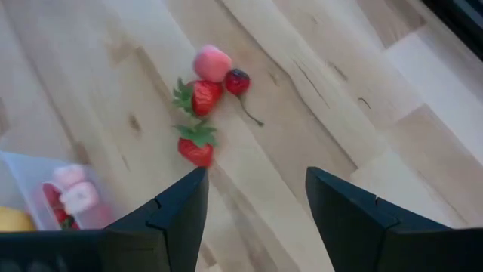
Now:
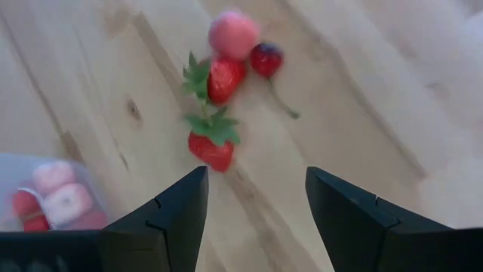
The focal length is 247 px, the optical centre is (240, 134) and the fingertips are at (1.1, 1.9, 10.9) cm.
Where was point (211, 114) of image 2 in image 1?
[195, 124]
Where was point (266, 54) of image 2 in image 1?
[237, 78]
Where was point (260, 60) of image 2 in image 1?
[233, 82]
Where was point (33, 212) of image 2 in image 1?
[55, 205]
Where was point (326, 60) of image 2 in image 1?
[281, 82]
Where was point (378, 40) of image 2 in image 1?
[319, 67]
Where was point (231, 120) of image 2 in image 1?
[211, 128]
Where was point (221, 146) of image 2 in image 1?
[203, 148]
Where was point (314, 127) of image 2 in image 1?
[275, 132]
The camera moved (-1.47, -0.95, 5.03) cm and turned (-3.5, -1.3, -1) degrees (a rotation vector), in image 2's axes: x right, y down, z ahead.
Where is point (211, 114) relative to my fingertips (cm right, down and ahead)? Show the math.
Match in image 1: (195, 124)
Lens distortion: small
With the camera's turn undone = (195, 124) rotated by (3.5, 1.3, 1) degrees = (201, 108)
Disparity in x = 201 − 211 = -10 px
Pixels from centre = 201 − 240 = -39 px
Depth = (focal length × move right − pixels from centre × move ahead) / disparity = (247 × (-1.47) − (-39) × 5.03) / (-10) = (-363.09 − (-196.17)) / (-10) = -166.92 / (-10) = 16.7 cm
Right of the camera = (x − centre x) × depth / focal length = (211 − 240) × 16.7 / 247 = -2.0 cm
Down from the camera = (y − centre y) × depth / focal length = (114 − 134) × 16.7 / 247 = -1.4 cm
From the fingertips = (right, down, depth) − fingertips = (-2.0, -1.4, 16.7) − (1.1, 1.9, 10.9) = (-3.1, -3.3, 5.8) cm
Is that point where the fingertips would close? no
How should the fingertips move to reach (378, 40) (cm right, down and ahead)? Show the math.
Match in image 1: (319, 67)
Lens distortion: small
With the camera's turn undone = (319, 67) rotated by (3.5, 1.3, 1) degrees = (328, 51)
Disparity in x = 328 − 378 = -50 px
Pixels from centre = 328 − 240 = 88 px
Depth = (focal length × move right − pixels from centre × move ahead) / disparity = (247 × (-1.47) − 88 × 5.03) / (-50) = (-363.09 − 442.64) / (-50) = -805.73 / (-50) = 16.1 cm
Right of the camera = (x − centre x) × depth / focal length = (378 − 240) × 16.1 / 247 = 9.0 cm
Down from the camera = (y − centre y) × depth / focal length = (40 − 134) × 16.1 / 247 = -6.1 cm
From the fingertips = (right, down, depth) − fingertips = (9.0, -6.1, 16.1) − (1.1, 1.9, 10.9) = (7.9, -8.0, 5.2) cm
Is that point where the fingertips would close? no
